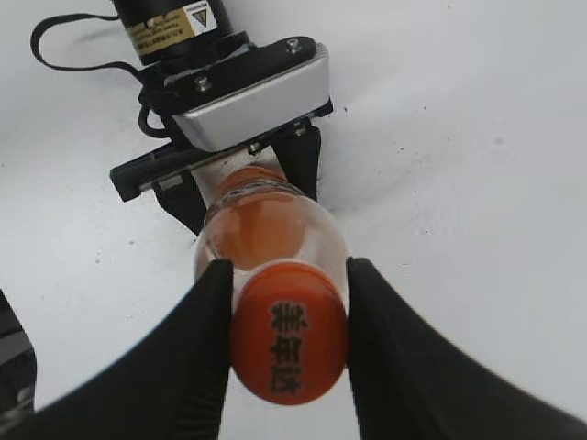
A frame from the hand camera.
Q: Find the distance between the spot at (x=289, y=332) and the spot at (x=548, y=20).
A: 363 millimeters
Q: Next, the distance between the spot at (x=238, y=376) and the spot at (x=123, y=399).
A: 48 millimeters
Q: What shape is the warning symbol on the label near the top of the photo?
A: A triangle
Q: Work out how far the spot at (x=289, y=332) is from the camera's viewpoint.
A: 104 millimeters
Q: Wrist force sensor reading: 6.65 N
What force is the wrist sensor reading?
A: 6.65 N
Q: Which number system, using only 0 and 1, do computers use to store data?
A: Binary
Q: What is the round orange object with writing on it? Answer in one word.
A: Ball
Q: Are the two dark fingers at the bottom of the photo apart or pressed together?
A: Apart
